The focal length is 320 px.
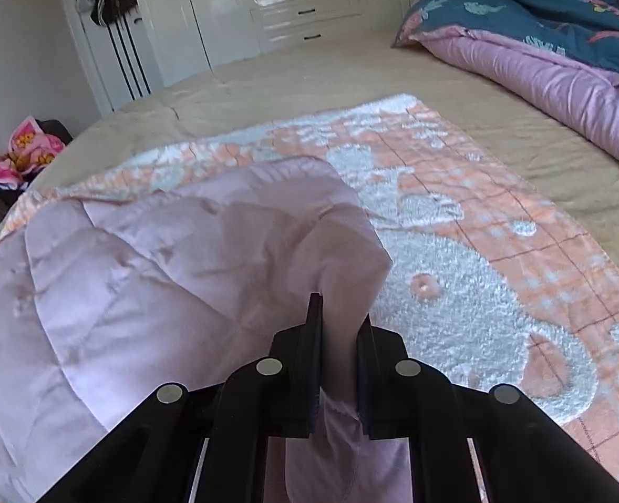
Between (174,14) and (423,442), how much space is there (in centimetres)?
260.5

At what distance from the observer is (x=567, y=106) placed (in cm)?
32.7

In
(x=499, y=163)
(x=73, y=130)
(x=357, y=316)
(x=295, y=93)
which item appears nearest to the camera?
(x=357, y=316)

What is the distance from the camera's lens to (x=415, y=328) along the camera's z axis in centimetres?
20.1

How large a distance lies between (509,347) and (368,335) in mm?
137

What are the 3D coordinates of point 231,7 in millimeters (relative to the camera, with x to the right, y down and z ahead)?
(-599, -1700, 1754)

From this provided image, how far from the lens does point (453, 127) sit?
391 millimetres

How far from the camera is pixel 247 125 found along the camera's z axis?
0.548 meters

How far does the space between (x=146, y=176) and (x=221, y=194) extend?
0.350m

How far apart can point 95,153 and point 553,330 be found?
1.027 metres

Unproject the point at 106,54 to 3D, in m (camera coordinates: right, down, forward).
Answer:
(-1.986, -1.775, 2.179)

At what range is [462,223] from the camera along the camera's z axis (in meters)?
0.258

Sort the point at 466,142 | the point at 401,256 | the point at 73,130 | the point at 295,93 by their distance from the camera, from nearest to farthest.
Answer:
the point at 401,256, the point at 466,142, the point at 295,93, the point at 73,130

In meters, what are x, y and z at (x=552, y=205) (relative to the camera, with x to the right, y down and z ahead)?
(0.230, -0.039, 0.242)

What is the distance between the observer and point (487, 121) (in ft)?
1.313

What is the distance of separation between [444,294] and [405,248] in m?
0.055

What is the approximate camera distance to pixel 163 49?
1883mm

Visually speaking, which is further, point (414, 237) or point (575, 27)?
point (575, 27)

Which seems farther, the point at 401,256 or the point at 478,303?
the point at 401,256

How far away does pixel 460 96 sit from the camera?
19.09 inches

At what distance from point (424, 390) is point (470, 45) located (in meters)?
0.716

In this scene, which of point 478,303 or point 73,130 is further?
point 73,130

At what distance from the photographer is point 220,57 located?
2007 mm
